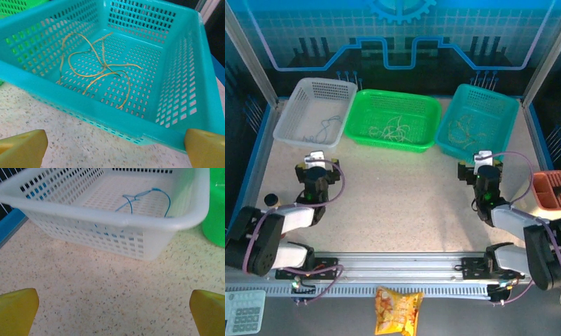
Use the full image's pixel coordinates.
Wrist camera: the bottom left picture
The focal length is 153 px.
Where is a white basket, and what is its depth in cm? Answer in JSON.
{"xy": [102, 220], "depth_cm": 13.2}
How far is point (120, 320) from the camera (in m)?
0.17
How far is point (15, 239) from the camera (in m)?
0.29
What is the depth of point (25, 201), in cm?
17.0
